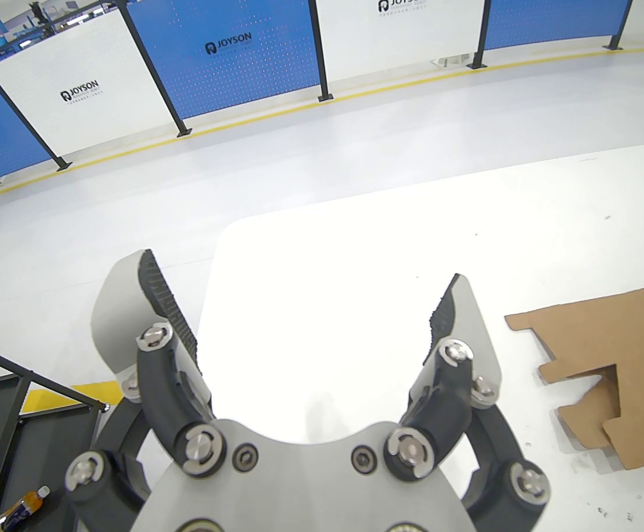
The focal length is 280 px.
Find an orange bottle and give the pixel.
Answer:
[16, 514]

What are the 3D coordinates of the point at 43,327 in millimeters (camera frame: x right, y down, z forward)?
(-1441, 320, 1290)

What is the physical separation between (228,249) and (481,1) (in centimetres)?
313.9

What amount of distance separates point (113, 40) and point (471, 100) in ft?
9.262

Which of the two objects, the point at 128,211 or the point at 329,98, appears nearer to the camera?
the point at 128,211

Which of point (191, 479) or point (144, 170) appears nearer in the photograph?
point (191, 479)

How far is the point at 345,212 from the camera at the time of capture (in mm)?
442

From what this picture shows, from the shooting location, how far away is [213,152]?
2240 millimetres

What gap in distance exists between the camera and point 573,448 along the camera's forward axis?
0.224 metres

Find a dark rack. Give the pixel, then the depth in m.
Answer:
[41,446], 0.809 m

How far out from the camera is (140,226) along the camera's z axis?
1.721 meters

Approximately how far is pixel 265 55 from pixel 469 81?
5.805ft

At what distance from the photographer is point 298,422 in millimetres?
260

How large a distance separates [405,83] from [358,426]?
303.7cm

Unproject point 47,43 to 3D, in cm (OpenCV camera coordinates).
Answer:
(-210.2, -171.6, 180.3)

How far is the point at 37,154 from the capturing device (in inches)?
93.17

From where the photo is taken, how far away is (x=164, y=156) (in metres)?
2.323

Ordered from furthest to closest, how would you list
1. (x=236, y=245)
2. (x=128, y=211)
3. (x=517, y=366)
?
(x=128, y=211) > (x=236, y=245) > (x=517, y=366)

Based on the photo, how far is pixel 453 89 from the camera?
2352 millimetres
